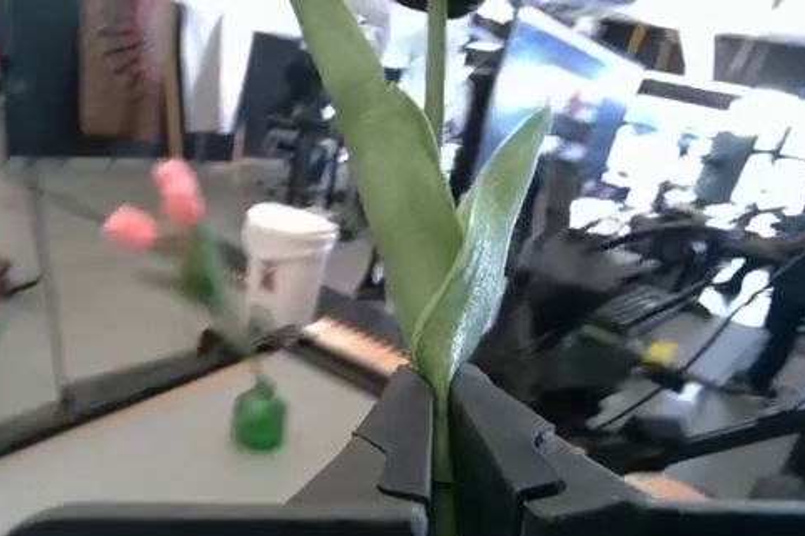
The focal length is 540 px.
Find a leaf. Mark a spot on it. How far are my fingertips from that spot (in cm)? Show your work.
Where the fingertips would meet: pixel (438, 400), depth ~ 11.0 cm
Leaf: pixel (408, 202), depth ~ 10.0 cm
Ahead = object depth - fingertip depth = 10.0 - 11.0 = -1.0 cm
Right of the fingertips ~ -0.6 cm
Down from the fingertips ~ -3.8 cm
Straight-line distance = sqrt(ahead**2 + right**2 + down**2) = sqrt((-1.0)**2 + (-0.6)**2 + (-3.8)**2) = 4.0 cm
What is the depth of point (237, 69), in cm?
565.3
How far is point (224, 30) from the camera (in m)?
5.441
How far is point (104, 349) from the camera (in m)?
2.456
